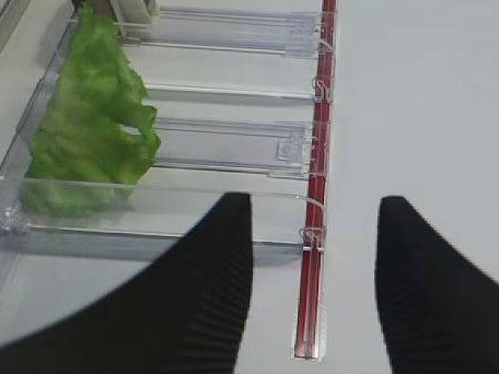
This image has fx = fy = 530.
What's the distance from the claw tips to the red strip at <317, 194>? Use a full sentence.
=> The Euclidean distance from the gripper fingertips to the red strip at <317, 194> is 19.7 centimeters.
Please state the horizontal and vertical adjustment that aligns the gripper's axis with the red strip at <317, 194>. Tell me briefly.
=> You'd move 0.1 centimeters to the left and 9.4 centimeters down.
